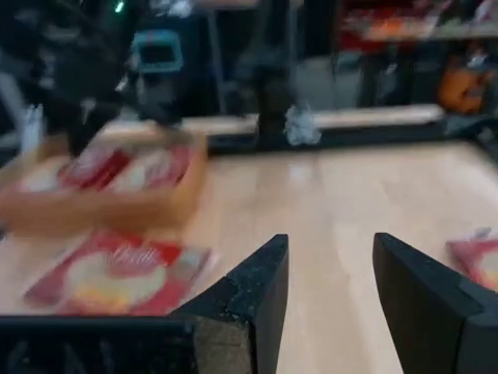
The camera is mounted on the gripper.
Query: How much more forward travel do the fingers need to be level with the red popcorn bag at column 126, row 274?
Result: The red popcorn bag at column 126, row 274 lies ahead of the gripper tips, along the gripper axis, by 0.20m.
Query: Up-down offset from the TCP line to the red popcorn bag at column 126, row 274, per the wrist camera?
Result: In gripper coordinates, the vertical delta from the gripper's pointing axis to the red popcorn bag at column 126, row 274 is 0.15m down.
Query: Looking down from my wrist, is the red popcorn bag at column 126, row 274 off to my left? Yes or no?
Result: Yes.
